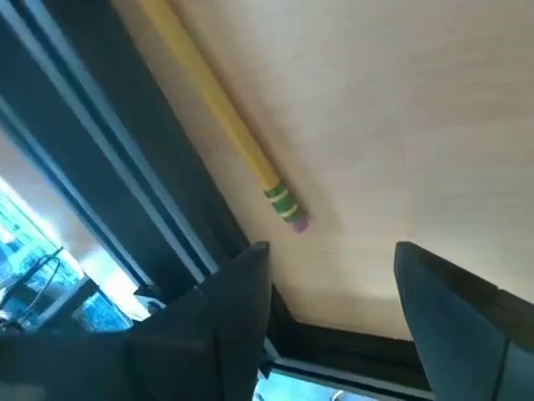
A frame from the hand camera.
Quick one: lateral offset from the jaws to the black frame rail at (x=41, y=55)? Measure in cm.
8.4 centimetres to the left
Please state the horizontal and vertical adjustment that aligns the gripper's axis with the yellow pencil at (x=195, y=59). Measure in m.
0.037 metres to the left; 0.057 metres up
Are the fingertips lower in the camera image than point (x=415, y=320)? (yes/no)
no
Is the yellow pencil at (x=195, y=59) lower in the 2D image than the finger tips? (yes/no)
no
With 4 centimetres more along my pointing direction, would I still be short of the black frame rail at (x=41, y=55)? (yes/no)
no
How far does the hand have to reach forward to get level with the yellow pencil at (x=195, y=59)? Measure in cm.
1.3 centimetres
